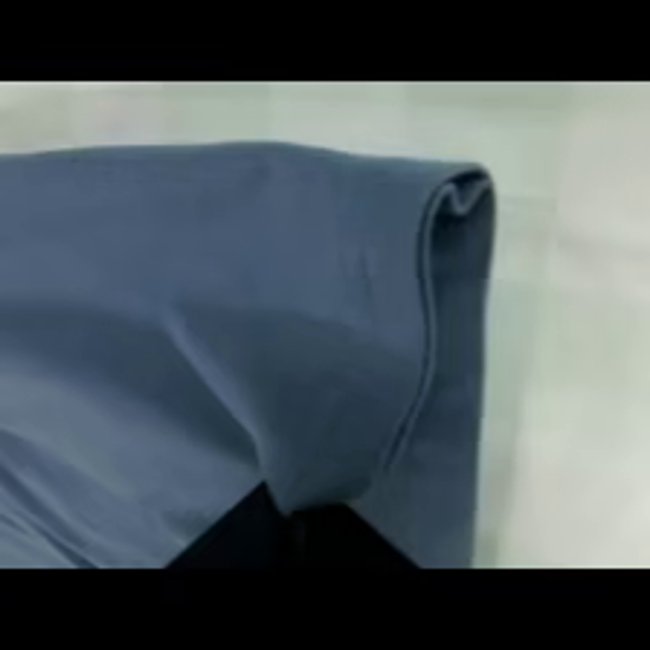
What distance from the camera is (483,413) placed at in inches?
7.82

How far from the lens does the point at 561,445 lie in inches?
7.46

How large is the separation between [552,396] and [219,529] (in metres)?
0.100

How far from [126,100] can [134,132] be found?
10mm

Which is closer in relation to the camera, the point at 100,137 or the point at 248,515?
the point at 248,515

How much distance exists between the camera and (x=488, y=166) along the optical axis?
0.557ft

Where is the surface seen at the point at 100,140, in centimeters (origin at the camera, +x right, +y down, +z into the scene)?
(-6.4, -7.8, 23.5)

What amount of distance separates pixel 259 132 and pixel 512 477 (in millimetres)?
130

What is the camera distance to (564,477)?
0.193m

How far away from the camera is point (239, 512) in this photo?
0.160 meters

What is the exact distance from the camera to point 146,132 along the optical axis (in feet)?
0.732

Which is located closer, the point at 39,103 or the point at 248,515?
the point at 248,515

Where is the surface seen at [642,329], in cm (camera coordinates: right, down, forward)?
(9.0, -0.8, 16.6)

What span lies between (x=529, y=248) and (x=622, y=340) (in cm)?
3.3

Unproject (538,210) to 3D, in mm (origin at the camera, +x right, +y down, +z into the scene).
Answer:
(64, -38, 167)

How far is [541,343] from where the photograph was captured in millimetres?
181

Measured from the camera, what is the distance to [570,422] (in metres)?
0.185

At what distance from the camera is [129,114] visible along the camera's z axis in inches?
8.81

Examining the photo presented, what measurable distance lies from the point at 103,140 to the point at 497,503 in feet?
0.593
